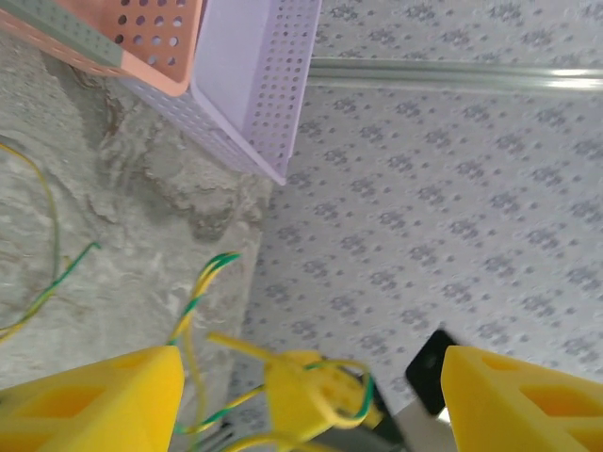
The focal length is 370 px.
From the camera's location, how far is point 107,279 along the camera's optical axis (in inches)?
13.00

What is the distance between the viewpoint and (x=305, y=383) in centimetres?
17.6

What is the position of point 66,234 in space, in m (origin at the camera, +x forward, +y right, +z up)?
(0.282, -0.185, -0.006)

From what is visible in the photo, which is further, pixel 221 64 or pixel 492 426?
pixel 221 64

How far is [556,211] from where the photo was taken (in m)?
0.64

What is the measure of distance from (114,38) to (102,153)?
3.56 inches

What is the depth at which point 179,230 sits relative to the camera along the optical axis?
1.401 ft

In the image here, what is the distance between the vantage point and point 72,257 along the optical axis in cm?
29.1

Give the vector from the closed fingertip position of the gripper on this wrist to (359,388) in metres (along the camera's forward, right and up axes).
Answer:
(0.119, 0.029, -0.058)

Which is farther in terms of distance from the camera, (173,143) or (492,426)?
(173,143)

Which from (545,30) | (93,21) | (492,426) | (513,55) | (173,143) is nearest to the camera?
(492,426)

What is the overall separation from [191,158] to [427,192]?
45.4 cm

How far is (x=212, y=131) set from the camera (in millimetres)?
367

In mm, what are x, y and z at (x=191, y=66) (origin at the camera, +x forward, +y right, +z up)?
(267, -83, 116)

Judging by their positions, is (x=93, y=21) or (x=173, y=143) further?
(x=173, y=143)

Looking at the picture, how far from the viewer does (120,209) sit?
0.33m

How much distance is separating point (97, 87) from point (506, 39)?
2.133ft

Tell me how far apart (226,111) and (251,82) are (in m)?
0.09

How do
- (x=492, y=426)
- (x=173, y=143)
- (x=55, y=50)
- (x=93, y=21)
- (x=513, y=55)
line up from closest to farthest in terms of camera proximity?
1. (x=492, y=426)
2. (x=55, y=50)
3. (x=93, y=21)
4. (x=173, y=143)
5. (x=513, y=55)

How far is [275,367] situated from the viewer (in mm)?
182

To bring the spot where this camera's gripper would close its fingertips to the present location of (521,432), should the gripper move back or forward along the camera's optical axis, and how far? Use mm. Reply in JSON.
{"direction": "back", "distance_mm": 32}

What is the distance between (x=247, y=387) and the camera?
0.69 m

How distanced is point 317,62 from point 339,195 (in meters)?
0.29

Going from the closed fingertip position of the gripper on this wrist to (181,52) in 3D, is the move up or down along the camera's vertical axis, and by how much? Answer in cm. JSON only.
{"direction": "up", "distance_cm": 16.1}

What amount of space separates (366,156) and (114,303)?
54.5 centimetres

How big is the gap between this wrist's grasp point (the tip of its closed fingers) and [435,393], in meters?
0.15

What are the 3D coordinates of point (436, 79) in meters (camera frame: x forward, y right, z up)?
(0.731, 0.260, 0.292)
